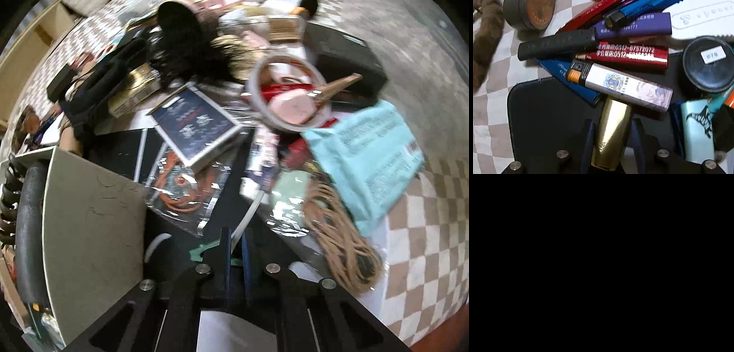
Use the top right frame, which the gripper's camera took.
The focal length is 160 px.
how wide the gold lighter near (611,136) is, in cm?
2.3 centimeters
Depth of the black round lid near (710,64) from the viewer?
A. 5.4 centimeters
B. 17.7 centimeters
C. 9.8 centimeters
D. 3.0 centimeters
C
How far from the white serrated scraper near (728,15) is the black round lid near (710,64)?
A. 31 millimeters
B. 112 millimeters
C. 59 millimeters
C
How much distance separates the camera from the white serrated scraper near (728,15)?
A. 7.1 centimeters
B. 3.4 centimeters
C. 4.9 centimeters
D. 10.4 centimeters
D
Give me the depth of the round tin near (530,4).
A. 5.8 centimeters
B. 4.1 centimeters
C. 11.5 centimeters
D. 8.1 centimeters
C
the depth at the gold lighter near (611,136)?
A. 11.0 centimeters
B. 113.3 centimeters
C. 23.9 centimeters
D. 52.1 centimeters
A
